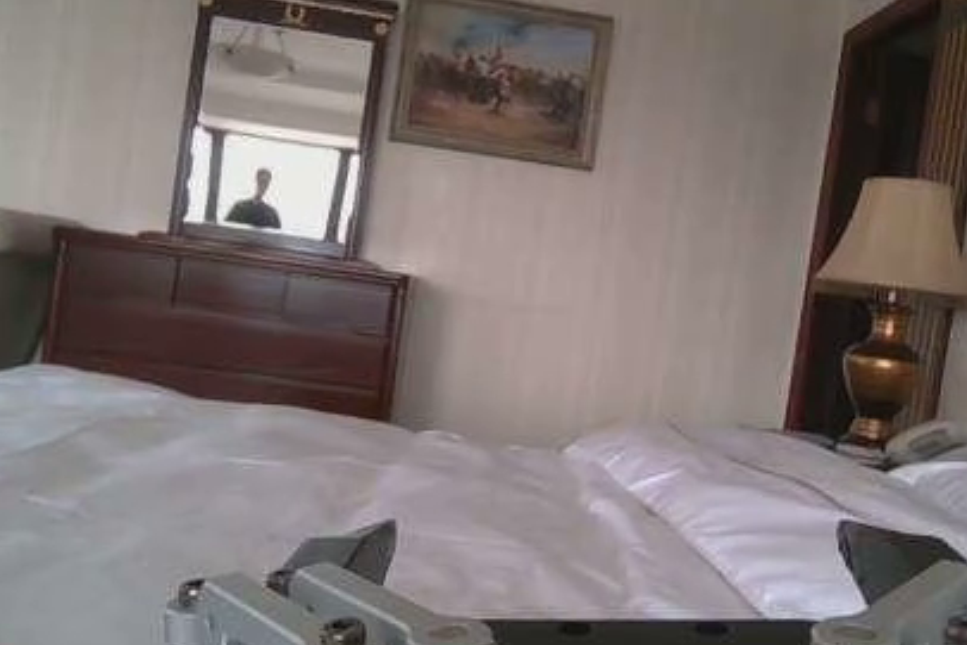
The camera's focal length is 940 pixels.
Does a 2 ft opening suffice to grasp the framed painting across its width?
Nope.
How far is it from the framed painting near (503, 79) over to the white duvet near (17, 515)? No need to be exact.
Roughly 10 ft.
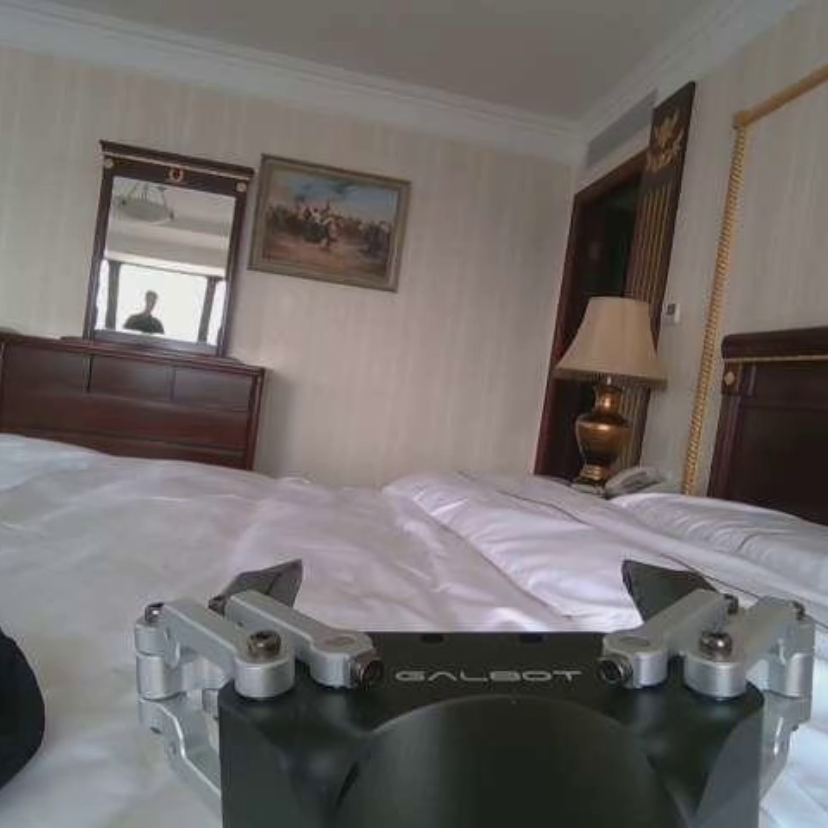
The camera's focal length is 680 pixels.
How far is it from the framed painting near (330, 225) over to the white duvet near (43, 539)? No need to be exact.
Roughly 10 ft.
